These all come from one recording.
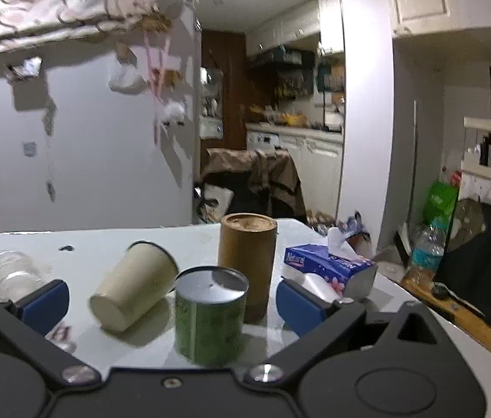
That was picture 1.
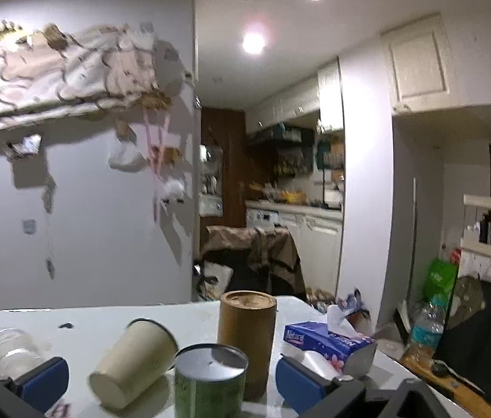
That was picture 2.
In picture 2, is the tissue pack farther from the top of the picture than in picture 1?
Yes.

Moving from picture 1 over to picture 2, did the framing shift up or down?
Up.

